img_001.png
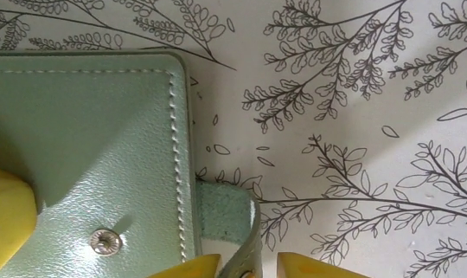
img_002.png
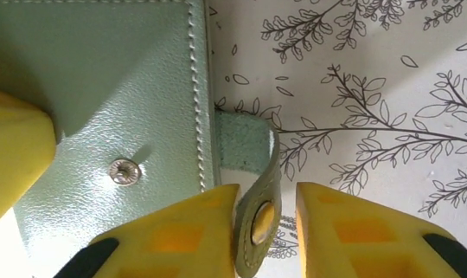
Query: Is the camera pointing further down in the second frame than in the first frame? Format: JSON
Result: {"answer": "yes"}
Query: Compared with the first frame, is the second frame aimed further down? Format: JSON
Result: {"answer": "yes"}
